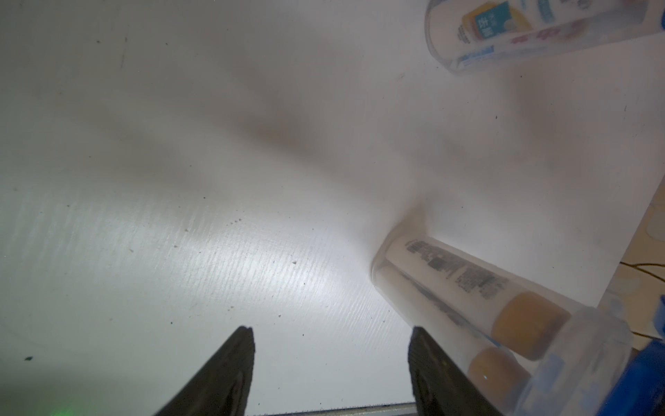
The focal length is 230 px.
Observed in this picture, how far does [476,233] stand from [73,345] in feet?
1.154

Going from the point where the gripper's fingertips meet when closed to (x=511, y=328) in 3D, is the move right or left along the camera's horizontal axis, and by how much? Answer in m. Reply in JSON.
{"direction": "right", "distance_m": 0.095}

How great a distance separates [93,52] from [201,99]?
4.7cm

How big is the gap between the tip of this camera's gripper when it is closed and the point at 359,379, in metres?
0.196

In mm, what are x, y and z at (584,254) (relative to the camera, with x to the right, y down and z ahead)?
(459, 79, 419)

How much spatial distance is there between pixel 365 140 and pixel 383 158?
2.3cm

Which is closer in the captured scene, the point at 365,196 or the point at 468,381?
the point at 468,381

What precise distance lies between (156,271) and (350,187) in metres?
0.142

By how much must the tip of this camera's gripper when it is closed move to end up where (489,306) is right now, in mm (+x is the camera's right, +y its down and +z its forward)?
(90, 3, 37)

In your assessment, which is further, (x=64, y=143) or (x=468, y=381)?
(x=64, y=143)

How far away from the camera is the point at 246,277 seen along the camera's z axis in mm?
169

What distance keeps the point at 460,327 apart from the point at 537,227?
28.6cm

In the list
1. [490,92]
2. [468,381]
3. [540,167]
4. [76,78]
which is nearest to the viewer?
[468,381]

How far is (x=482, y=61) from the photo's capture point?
17.3 cm

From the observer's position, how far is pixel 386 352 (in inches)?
10.05

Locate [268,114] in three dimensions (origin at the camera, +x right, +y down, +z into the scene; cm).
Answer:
(-4.1, -5.6, 15.0)

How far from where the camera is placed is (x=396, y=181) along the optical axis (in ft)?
0.669

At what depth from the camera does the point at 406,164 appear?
0.670 feet

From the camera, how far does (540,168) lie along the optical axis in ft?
0.963

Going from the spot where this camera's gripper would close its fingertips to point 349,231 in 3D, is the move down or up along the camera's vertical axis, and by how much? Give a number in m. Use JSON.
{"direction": "up", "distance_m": 0.032}

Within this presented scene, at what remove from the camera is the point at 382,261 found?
8.40 inches

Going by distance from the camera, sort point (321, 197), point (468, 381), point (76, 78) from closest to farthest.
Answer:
1. point (468, 381)
2. point (76, 78)
3. point (321, 197)

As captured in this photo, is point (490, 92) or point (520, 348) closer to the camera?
point (520, 348)

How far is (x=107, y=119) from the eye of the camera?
0.391 feet

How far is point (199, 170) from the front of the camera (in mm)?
141

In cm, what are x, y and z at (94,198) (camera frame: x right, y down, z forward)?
(-12.7, -0.5, 12.4)
